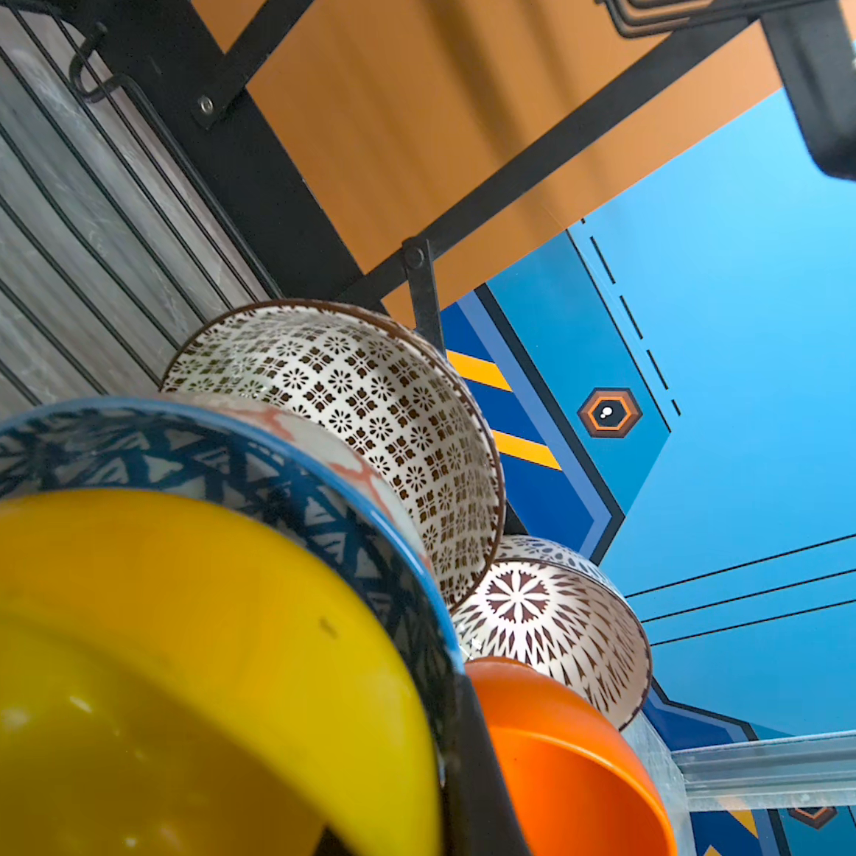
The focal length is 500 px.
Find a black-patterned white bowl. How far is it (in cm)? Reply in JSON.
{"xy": [328, 361], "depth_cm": 18.8}
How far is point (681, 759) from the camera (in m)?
0.593
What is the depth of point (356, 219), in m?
0.345
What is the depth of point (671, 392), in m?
0.374
